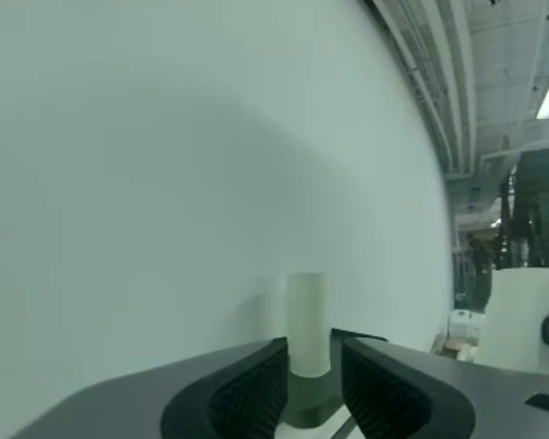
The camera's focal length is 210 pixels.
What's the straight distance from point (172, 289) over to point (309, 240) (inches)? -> 7.3 inches
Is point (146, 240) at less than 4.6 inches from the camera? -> no
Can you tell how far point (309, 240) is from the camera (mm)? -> 294 millimetres
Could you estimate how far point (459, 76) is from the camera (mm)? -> 1328 millimetres
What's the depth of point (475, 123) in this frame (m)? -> 1.873 metres
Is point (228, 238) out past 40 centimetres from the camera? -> no
